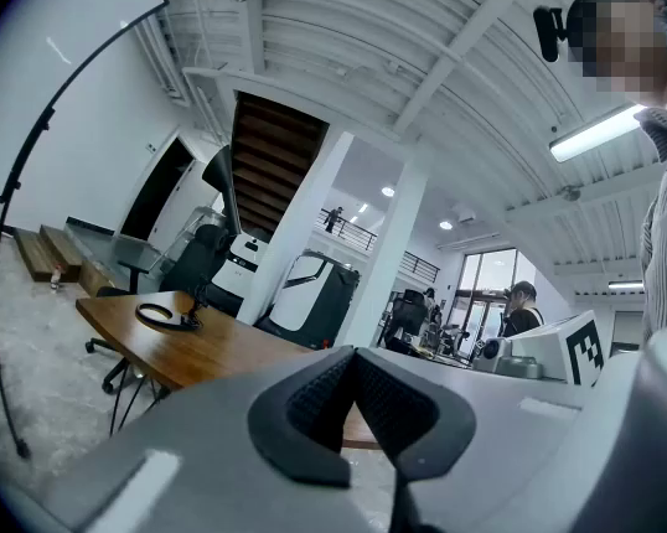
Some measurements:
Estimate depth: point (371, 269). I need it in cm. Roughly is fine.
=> around 153 cm
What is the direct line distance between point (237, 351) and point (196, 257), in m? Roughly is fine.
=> around 0.94 m
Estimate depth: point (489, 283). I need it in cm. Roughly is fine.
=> around 598 cm
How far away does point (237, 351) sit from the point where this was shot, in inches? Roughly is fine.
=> around 25 in
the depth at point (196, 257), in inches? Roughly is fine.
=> around 48 in
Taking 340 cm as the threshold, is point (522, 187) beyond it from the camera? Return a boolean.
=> false
